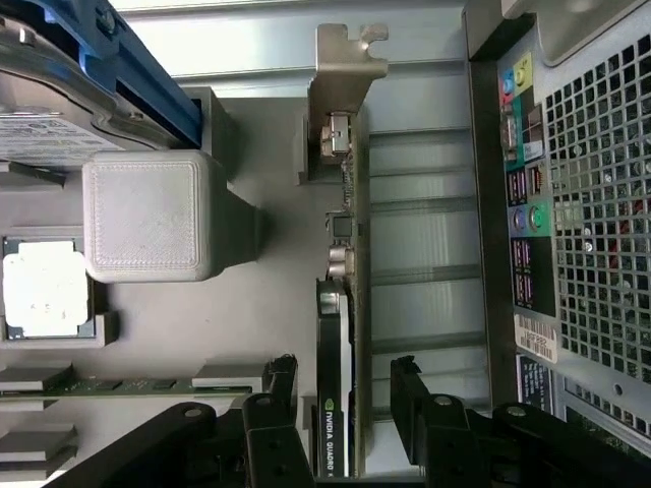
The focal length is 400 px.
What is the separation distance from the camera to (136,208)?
0.084 m

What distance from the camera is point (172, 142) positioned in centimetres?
16.9

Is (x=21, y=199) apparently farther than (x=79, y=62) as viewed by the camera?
Yes

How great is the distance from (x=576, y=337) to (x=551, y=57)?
120 mm

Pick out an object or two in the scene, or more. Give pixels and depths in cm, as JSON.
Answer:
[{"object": "silver bracket", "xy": [345, 60], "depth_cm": 10.4}, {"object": "small label", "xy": [536, 340], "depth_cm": 19.7}]

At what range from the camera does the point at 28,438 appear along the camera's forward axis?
0.215 meters

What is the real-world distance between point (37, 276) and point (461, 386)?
241 millimetres

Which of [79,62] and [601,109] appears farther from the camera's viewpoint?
[601,109]

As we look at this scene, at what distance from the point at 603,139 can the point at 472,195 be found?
9.0 centimetres

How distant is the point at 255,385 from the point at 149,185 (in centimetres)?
14.4

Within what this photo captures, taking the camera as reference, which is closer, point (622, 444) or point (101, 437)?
point (622, 444)

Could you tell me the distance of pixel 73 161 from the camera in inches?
7.41

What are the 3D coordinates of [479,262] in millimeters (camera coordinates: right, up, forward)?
(90, -8, 232)

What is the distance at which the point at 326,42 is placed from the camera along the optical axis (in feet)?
0.339

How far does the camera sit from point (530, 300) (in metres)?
0.199

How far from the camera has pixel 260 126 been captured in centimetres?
22.4

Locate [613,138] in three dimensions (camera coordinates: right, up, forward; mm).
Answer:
(101, 38, 138)

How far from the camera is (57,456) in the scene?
0.209 meters
